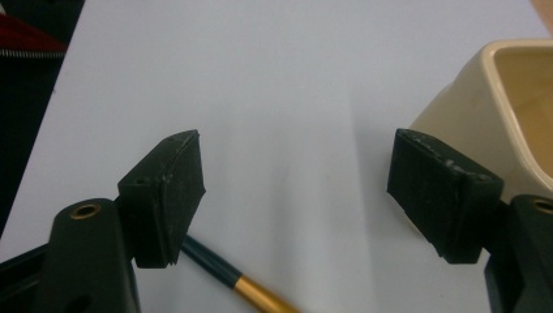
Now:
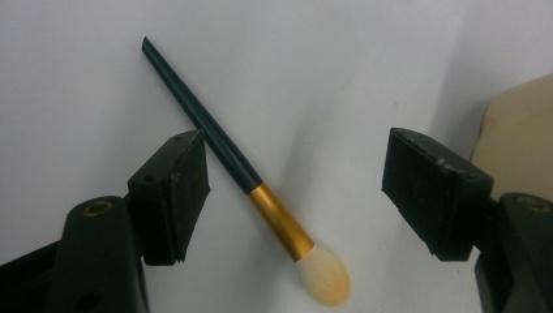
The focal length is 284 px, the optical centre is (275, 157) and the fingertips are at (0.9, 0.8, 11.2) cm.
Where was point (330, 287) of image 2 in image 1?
out of view
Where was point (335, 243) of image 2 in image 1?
[322, 307]
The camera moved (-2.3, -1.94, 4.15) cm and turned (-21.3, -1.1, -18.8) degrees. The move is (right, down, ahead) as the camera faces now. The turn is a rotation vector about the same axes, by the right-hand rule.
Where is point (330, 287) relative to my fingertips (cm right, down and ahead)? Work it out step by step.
Match in image 1: out of view, so can't triangulate
Depth by eye ≈ 15.2 cm
Right of the camera = (x - centre x) · depth / focal length = (330 - 275) · 15.2 / 284 = 2.9 cm
Down from the camera = (y - centre y) · depth / focal length = (287 - 157) · 15.2 / 284 = 7.0 cm
From the fingertips = (right, down, depth) - fingertips = (2.9, 7.0, 15.2) - (0.9, 0.8, 11.2) = (2.0, 6.2, 4.0) cm
Is that point where the fingertips would close? no
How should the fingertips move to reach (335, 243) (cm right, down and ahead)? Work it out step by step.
Match in image 1: (322, 307)
Lens distortion: small
Without the rotation = (322, 307) rotated by (21.3, 1.1, 18.8) degrees = (293, 198)
Parallax in y = 198 - 243 = -45 px
Pixels from centre = 198 - 157 = 41 px
Depth = (focal length · move down - pixels from centre · move ahead) / parallax = (284 · (-1.94) - 41 · 4.15) / (-45) = (-550.96 - 170.15) / (-45) = -721.11 / (-45) = 16.0 cm
Right of the camera = (x - centre x) · depth / focal length = (335 - 275) · 16.0 / 284 = 3.4 cm
Down from the camera = (y - centre y) · depth / focal length = (243 - 157) · 16.0 / 284 = 4.8 cm
From the fingertips = (right, down, depth) - fingertips = (3.4, 4.8, 16.0) - (0.9, 0.8, 11.2) = (2.5, 4.0, 4.8) cm
Is that point where the fingertips would close? no
